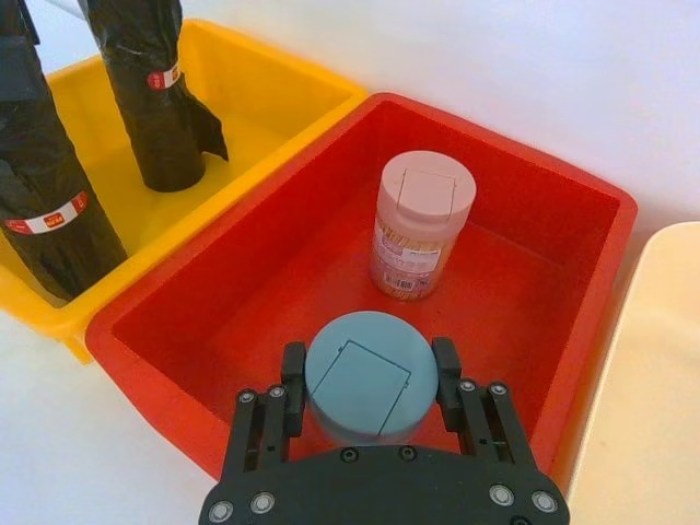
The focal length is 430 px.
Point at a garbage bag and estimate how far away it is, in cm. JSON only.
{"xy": [171, 126], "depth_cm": 27.8}
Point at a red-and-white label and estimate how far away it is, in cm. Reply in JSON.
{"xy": [59, 218], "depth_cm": 20.7}
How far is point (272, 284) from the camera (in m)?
0.275
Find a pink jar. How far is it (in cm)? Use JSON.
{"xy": [429, 190], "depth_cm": 21.8}
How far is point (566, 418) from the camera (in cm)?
16.4
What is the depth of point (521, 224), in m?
0.294
